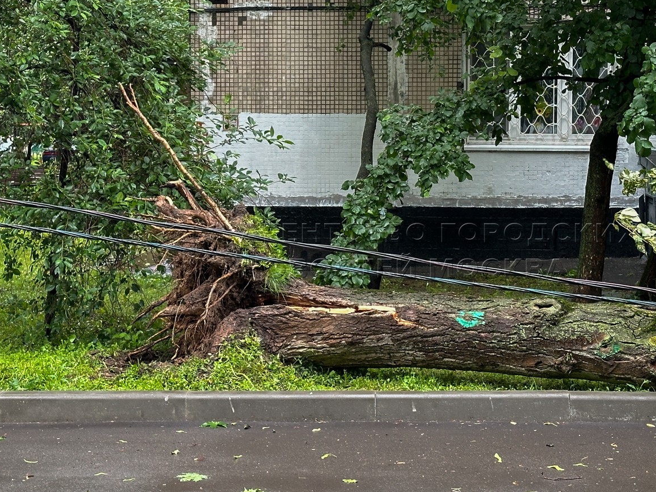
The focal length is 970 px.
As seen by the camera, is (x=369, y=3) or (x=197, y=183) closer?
(x=197, y=183)

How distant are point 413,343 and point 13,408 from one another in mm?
3084

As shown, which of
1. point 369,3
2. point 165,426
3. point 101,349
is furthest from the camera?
point 369,3

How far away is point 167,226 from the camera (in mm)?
6807

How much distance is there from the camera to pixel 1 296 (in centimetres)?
1211

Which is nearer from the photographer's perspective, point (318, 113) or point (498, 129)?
point (498, 129)

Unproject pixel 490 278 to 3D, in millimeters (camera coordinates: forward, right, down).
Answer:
(13318, 2234, 446)

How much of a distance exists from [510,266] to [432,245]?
1.17m

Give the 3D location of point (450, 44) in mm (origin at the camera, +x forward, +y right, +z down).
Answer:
(13900, 1754, -2880)

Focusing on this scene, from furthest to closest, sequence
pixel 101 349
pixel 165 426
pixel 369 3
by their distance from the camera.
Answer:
1. pixel 369 3
2. pixel 101 349
3. pixel 165 426

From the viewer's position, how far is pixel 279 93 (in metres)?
14.1

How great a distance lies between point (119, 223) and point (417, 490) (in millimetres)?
4307

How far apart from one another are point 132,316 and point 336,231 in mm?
4667

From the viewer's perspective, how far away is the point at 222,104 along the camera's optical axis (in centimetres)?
1405

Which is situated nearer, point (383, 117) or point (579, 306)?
point (579, 306)

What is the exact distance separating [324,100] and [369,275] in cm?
436

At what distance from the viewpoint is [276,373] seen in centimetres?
781

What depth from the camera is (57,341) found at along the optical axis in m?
9.46

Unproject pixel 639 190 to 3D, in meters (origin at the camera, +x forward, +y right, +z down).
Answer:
(14.01, 4.54, -0.80)

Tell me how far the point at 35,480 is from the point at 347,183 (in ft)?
16.8

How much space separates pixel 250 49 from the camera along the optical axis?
46.2 feet

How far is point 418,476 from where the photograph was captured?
19.9ft

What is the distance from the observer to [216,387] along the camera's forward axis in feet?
25.2
